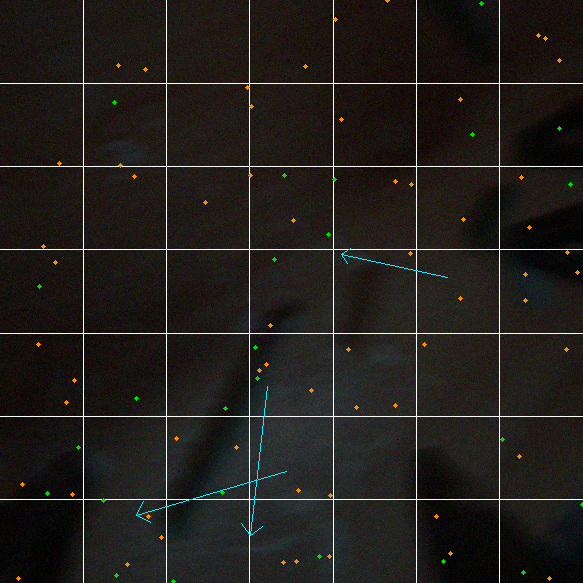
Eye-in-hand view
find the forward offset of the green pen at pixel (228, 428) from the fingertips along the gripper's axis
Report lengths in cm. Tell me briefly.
5.5 centimetres.
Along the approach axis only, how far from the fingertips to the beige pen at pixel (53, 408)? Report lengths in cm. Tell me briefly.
About 4.3 centimetres.
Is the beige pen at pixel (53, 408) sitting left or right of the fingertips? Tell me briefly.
For the beige pen at pixel (53, 408), it's left.
